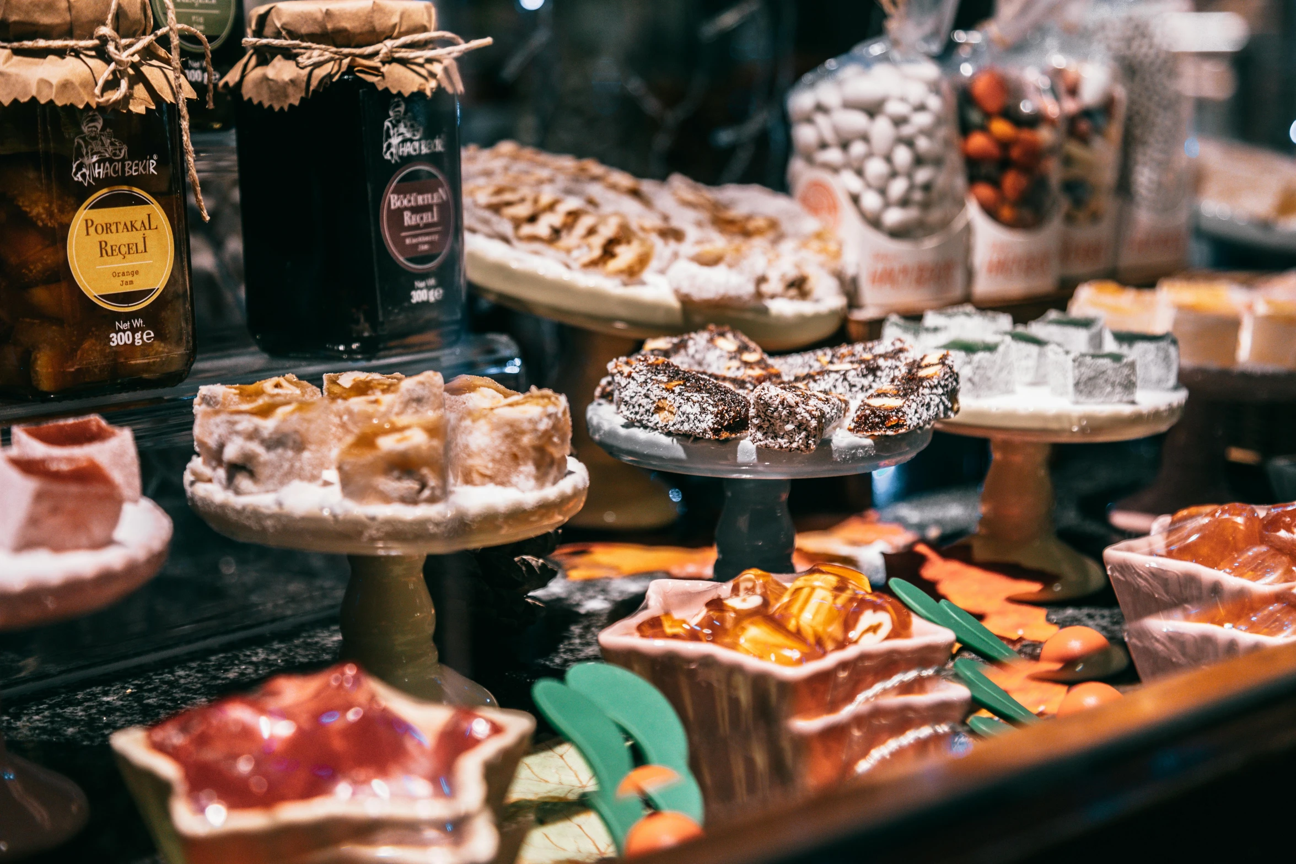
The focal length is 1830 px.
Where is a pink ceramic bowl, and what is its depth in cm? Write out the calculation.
Location: (785, 702)
Opposite edges: (604, 655), (962, 718)
Size in pixels = √((962 − 604)² + (718 − 655)²) = 364 px
True size ≈ 12.4 cm
Distance from the camera = focal length × true size / size in pixels = 1830 × 12.4 / 364 = 62.3 cm
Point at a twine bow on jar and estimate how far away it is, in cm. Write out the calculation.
Location: (377, 53)
Opposite edges: (242, 43), (491, 43)
Size in pixels = 491 − 242 = 249 px
True size ≈ 9.6 cm
Distance from the camera = focal length × true size / size in pixels = 1830 × 9.6 / 249 = 70.6 cm
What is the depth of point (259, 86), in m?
0.721
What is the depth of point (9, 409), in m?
0.634
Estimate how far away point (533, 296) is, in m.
0.870
